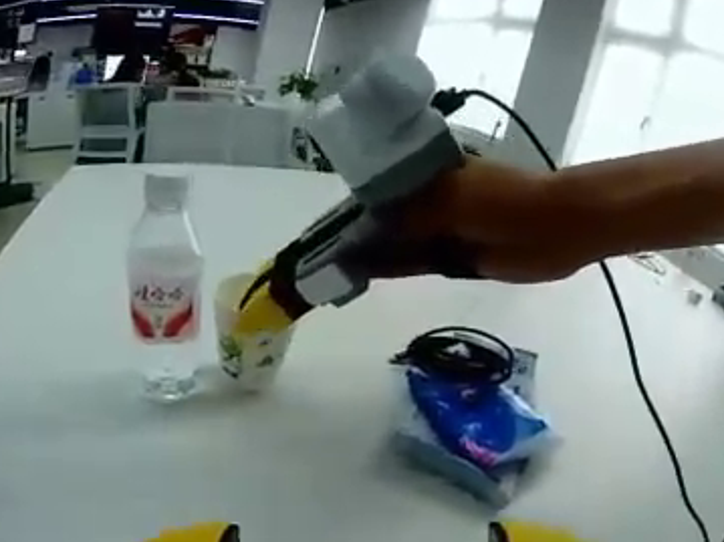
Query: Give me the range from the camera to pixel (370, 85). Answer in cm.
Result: 19.8
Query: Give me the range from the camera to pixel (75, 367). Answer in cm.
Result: 30.2
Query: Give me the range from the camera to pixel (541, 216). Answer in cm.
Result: 20.7
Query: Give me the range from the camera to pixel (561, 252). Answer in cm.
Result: 21.0
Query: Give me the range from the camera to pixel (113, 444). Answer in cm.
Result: 24.6
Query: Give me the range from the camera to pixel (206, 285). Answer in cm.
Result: 47.6
